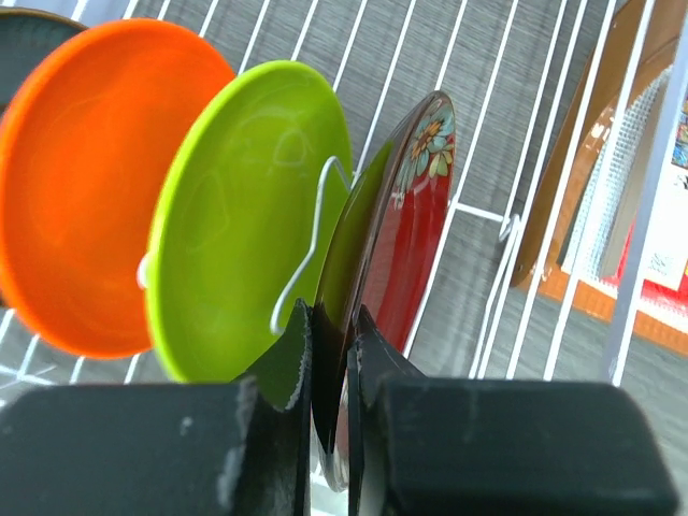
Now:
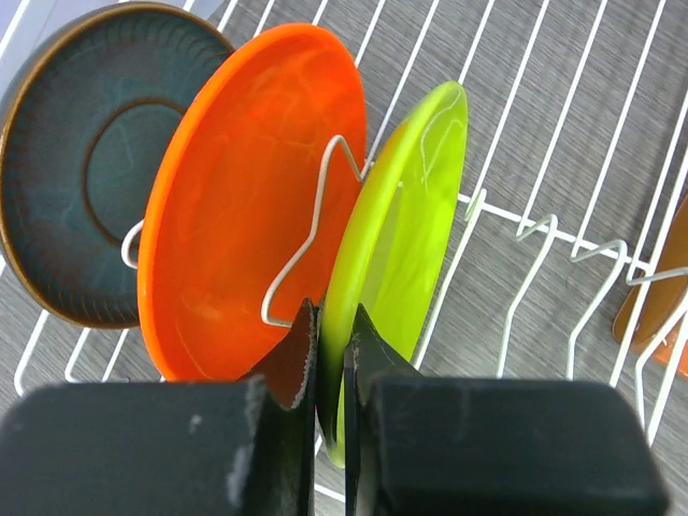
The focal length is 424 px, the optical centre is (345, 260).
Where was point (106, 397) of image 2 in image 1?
on the gripper
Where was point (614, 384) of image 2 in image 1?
[517, 325]
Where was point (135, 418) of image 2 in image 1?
on the gripper
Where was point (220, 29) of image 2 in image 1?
hidden
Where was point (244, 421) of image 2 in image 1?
on the gripper
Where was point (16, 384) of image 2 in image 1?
out of view
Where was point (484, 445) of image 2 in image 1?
on the gripper
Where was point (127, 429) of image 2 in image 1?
on the gripper
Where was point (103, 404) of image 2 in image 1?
on the gripper
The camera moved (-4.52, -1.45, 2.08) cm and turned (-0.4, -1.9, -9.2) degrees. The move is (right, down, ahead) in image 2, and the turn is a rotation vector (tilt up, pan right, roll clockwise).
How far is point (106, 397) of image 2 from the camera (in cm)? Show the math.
Same point in image 1: it moves with the camera, so can't triangulate
Depth ≈ 3.4 cm
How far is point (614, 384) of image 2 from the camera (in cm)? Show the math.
Same point in image 1: (517, 325)
Lens distortion: small
Corrected for the turn = (517, 325) rotated by (0.4, 1.9, 9.2) degrees = (521, 351)
Disparity in x = 521 − 614 = -93 px
Pixels from centre = 521 − 345 = 176 px
Depth = (focal length × move right − pixels from centre × move ahead) ÷ disparity = (424 × (-4.52) − 176 × 2.08) ÷ (-93) = (-1916.48 − 366.08) ÷ (-93) = -2282.56 ÷ (-93) = 24.5 cm
